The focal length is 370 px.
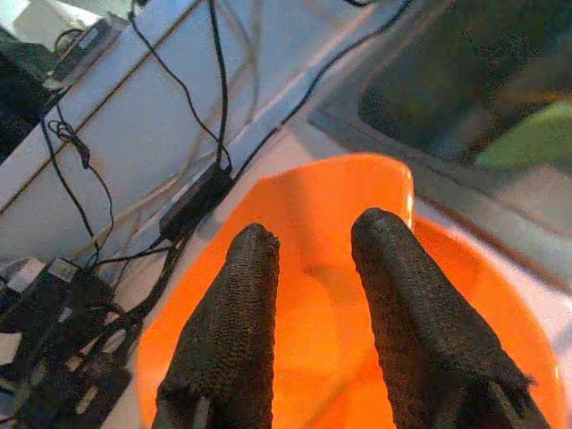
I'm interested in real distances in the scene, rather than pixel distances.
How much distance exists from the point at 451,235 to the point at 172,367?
0.159 m

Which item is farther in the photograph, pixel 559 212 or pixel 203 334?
pixel 559 212

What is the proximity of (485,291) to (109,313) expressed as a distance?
1.600 ft

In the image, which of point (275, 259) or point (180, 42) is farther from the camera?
point (180, 42)

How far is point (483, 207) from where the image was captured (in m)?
0.212

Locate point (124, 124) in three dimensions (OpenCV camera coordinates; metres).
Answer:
(-0.229, -0.127, 0.502)

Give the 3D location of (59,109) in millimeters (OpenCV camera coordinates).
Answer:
(-294, -136, 458)

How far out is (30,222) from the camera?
534mm

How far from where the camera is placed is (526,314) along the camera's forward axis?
0.457 ft

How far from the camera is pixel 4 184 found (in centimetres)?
48.6

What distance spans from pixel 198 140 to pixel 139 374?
1.207 feet

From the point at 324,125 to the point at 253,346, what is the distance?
0.416m

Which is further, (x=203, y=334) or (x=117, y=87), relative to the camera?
(x=117, y=87)

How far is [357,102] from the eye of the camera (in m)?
0.441

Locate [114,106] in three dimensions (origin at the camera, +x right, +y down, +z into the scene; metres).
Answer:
(-0.237, -0.148, 0.489)

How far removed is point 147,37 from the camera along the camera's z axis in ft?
1.488

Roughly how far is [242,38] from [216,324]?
20.06 inches

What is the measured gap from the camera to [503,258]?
0.182 metres

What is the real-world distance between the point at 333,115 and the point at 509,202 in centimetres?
28.8

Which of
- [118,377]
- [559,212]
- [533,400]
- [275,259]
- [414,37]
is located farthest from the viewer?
[414,37]

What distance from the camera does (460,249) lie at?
0.175 m

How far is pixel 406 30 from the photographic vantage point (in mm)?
475

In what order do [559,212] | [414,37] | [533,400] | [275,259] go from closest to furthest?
[533,400] < [275,259] < [559,212] < [414,37]
